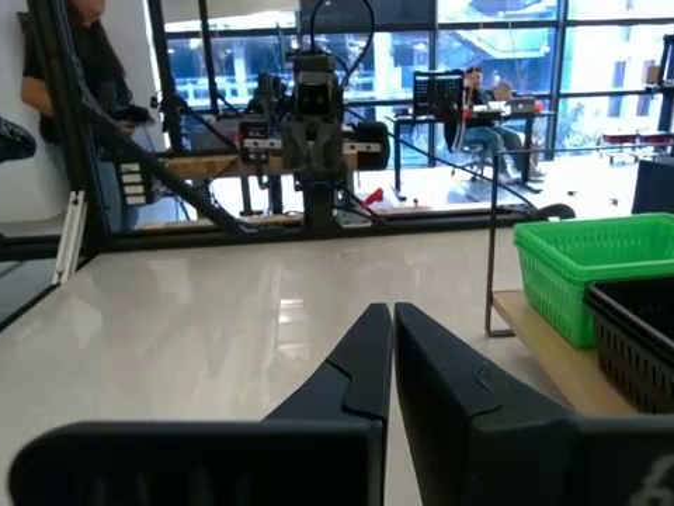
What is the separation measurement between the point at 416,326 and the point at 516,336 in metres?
0.39

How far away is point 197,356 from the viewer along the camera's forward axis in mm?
437

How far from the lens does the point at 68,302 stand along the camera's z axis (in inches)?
22.01

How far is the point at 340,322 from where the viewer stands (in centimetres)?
48.4

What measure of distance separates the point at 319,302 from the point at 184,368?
167 millimetres

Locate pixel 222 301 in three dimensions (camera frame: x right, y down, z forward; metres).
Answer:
(-0.133, 0.057, 0.546)

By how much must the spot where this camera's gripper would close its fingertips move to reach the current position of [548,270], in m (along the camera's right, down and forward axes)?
(0.161, -0.004, 0.268)

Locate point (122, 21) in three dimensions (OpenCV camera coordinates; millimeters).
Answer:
(-1157, -1251, 2536)

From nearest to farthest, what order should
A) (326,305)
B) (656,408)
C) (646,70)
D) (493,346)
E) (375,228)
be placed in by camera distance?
1. (656,408)
2. (493,346)
3. (326,305)
4. (375,228)
5. (646,70)

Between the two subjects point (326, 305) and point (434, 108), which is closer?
point (326, 305)

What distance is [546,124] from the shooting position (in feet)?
10.80

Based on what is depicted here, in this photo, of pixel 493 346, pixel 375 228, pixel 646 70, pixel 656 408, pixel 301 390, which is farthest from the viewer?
pixel 646 70

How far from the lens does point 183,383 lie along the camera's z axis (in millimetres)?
401

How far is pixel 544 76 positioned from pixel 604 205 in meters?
1.06

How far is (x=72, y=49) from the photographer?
0.70 metres

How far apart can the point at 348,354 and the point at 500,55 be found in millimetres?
3668

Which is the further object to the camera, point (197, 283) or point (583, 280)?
point (197, 283)

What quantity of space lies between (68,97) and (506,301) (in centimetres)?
69.0

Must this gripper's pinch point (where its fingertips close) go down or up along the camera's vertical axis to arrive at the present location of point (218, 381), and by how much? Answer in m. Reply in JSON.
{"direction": "down", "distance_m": 0.092}

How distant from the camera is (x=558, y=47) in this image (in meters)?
3.18

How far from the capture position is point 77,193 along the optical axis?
741 mm

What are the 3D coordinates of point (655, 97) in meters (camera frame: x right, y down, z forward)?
(2.279, -1.112, 3.158)

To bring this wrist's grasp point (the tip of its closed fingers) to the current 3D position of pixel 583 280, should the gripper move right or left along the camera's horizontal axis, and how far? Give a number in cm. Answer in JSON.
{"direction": "right", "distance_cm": 16.5}

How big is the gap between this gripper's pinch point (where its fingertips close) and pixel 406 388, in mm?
20

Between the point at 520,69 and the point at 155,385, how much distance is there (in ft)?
11.58

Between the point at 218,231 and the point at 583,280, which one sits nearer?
the point at 583,280

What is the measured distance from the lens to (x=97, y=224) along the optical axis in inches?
29.57
